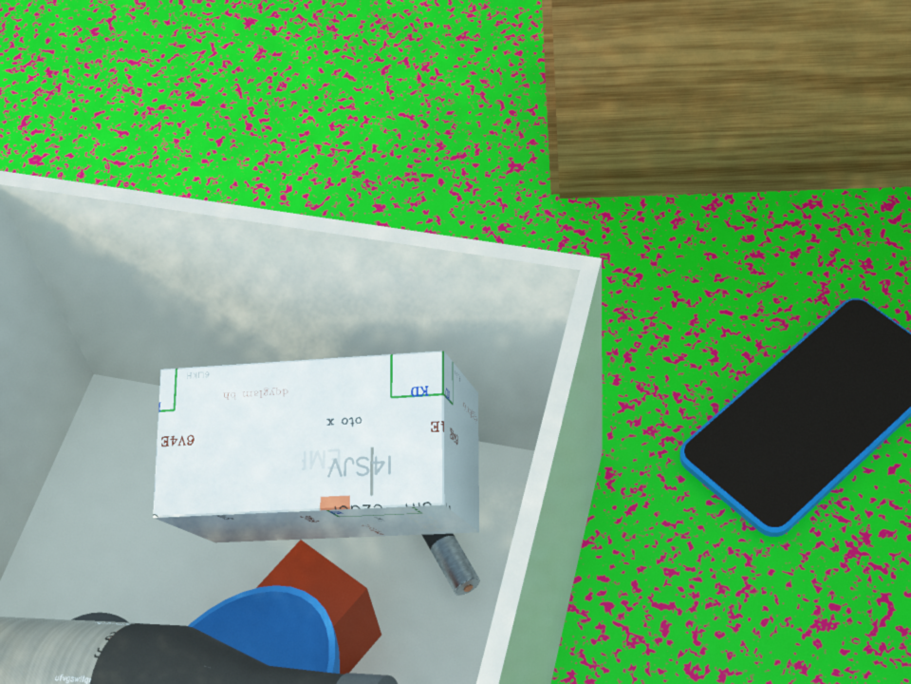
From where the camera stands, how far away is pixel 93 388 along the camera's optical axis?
83.2cm

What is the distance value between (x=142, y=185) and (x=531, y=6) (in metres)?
0.283

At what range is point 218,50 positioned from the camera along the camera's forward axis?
3.218 feet

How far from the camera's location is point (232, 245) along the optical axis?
69.3 cm

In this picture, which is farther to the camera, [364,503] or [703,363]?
[703,363]

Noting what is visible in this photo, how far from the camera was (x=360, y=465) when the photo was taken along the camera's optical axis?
0.629 m

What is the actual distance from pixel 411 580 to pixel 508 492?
0.070 meters

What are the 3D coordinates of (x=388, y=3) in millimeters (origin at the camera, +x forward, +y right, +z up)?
(993, -45, 229)

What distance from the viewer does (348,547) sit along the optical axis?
762 mm

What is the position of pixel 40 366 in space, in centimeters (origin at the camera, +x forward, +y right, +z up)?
(77.4, -21.9, -1.3)

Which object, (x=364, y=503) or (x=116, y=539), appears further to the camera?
(x=116, y=539)

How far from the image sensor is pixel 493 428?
2.545ft

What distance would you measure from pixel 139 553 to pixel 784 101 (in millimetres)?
426

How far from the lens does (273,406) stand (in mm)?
645

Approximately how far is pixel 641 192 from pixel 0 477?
1.310 feet

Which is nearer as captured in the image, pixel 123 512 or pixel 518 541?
pixel 518 541

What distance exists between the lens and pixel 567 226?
872 millimetres
